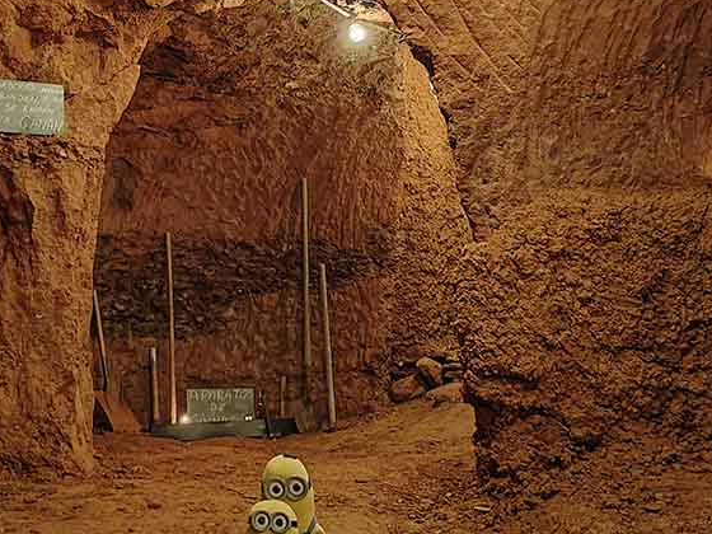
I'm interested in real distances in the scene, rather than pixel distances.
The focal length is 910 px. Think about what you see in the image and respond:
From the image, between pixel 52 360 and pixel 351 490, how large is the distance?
1821mm

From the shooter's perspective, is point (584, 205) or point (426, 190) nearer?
point (584, 205)

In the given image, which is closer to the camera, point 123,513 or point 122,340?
point 123,513

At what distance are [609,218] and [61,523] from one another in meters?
2.89

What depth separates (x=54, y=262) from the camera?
16.7 ft

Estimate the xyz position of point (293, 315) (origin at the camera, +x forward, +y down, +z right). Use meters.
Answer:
(8.07, 0.42, -0.57)

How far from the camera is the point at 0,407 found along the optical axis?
16.0 ft

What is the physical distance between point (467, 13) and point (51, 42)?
7.70 ft

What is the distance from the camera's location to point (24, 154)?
492 cm

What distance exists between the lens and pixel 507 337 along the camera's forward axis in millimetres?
4490

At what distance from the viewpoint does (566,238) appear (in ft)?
14.4

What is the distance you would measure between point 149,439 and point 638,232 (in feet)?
13.5

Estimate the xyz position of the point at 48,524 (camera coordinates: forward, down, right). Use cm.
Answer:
(422, 121, -144)

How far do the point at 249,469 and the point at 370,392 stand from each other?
95.2 inches

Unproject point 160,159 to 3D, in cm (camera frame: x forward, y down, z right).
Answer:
(779, -94, -171)

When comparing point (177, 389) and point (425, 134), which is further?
point (177, 389)

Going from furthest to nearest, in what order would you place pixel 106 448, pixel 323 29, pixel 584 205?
1. pixel 323 29
2. pixel 106 448
3. pixel 584 205

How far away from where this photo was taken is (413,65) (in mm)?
6137

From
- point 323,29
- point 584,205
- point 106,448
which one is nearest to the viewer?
point 584,205

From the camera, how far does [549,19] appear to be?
15.0 feet

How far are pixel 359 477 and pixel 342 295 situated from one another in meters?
2.80

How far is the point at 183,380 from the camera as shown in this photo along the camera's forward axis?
7.84 metres

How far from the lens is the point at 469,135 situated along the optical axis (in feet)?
15.7
